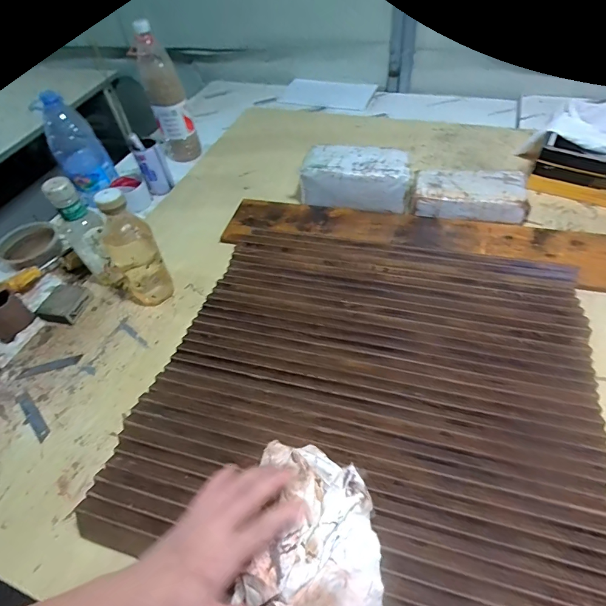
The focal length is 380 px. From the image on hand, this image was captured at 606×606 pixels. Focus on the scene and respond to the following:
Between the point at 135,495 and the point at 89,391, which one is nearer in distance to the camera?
the point at 135,495

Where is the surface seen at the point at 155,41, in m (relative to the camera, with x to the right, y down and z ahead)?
(-0.322, -0.570, 0.819)

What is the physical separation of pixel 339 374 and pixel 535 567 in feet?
0.932

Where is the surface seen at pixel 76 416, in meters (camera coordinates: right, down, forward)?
(-0.335, 0.168, 0.554)

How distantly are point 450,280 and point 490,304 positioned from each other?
7.2 cm

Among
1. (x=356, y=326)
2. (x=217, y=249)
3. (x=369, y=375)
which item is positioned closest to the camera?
(x=369, y=375)

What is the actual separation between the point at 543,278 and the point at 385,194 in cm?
31.4

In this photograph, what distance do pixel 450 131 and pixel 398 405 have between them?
792mm

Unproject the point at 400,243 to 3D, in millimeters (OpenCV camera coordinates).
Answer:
(183, -111, 704)

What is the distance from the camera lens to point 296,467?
39.0cm

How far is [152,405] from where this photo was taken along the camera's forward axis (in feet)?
1.665

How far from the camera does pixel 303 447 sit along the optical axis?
1.435ft

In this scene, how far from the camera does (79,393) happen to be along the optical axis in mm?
582

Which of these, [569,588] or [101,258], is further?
[101,258]

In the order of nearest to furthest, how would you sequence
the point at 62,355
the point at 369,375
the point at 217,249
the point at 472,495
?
the point at 472,495, the point at 369,375, the point at 62,355, the point at 217,249

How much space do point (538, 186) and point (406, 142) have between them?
331mm

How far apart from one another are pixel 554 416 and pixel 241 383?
392 millimetres

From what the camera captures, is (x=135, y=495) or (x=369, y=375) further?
(x=369, y=375)

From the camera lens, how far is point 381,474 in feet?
1.398

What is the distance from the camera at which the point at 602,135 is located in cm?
73.1

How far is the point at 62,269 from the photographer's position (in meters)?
0.770

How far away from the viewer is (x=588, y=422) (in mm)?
445

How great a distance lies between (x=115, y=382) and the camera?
0.586m
